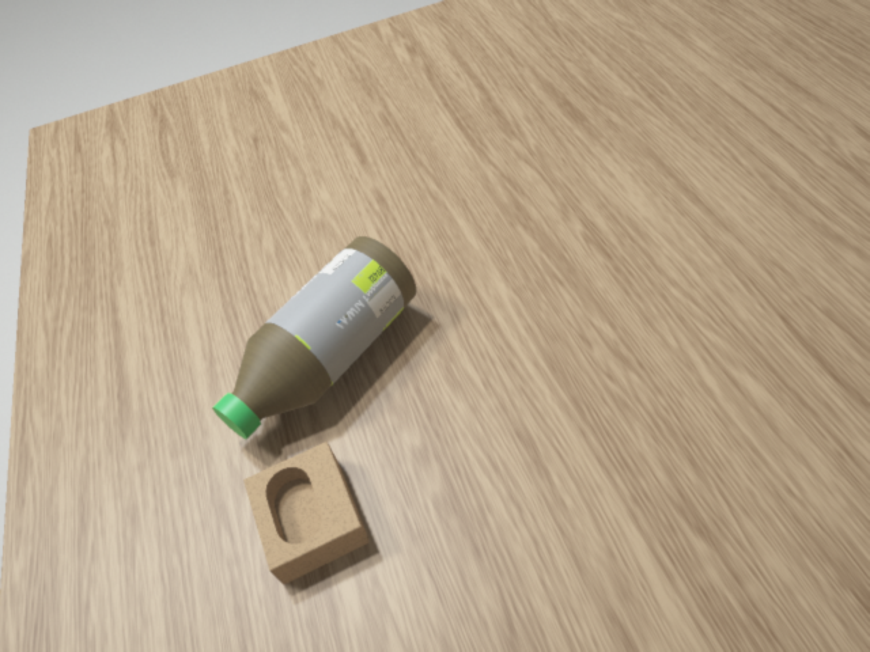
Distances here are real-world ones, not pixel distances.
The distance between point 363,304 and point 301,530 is 14.9 cm.
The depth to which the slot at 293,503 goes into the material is 1.7 cm.
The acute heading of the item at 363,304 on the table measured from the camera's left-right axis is 53°.
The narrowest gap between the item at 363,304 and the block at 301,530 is 2.6 cm.
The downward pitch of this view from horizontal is 51°.
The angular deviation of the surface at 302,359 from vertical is 45°.
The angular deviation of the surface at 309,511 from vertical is 90°.
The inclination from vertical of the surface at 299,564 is 1°.
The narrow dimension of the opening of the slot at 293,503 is 2.8 cm.
